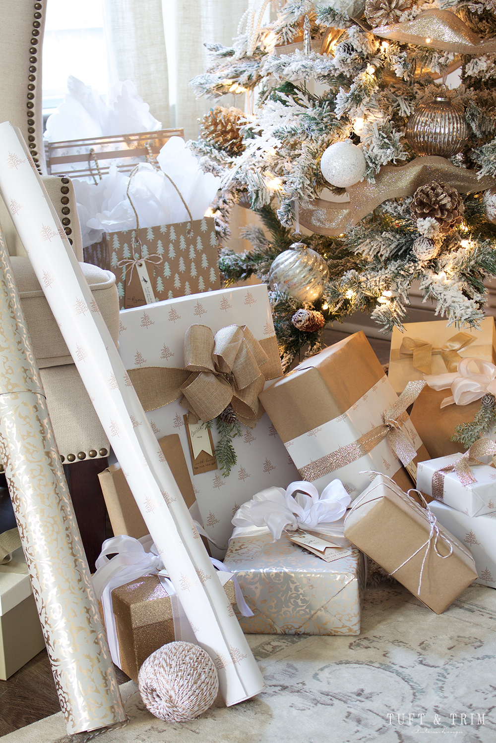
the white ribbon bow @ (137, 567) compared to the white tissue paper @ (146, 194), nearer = white ribbon bow
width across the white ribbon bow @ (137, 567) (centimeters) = 20.0
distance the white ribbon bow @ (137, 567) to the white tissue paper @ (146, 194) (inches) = 26.0
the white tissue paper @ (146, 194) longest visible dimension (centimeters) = 24.0
